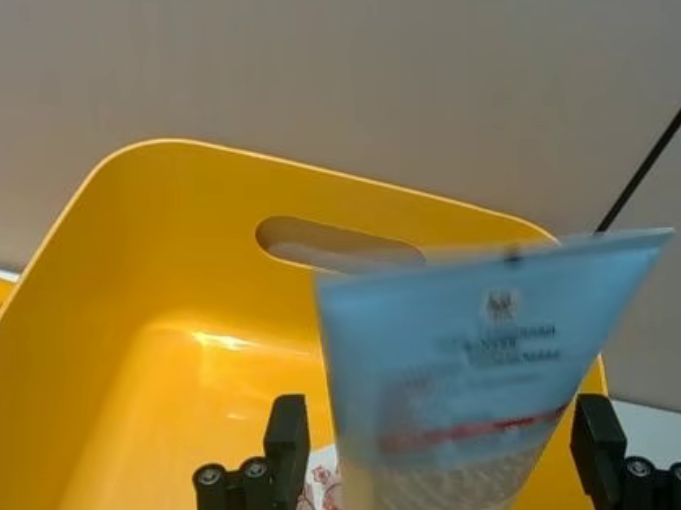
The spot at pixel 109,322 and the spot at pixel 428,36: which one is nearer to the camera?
The spot at pixel 428,36.
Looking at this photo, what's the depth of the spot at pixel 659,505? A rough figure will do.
13 cm.
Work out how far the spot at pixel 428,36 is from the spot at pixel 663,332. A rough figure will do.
21 cm.
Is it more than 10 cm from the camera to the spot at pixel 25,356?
Yes.
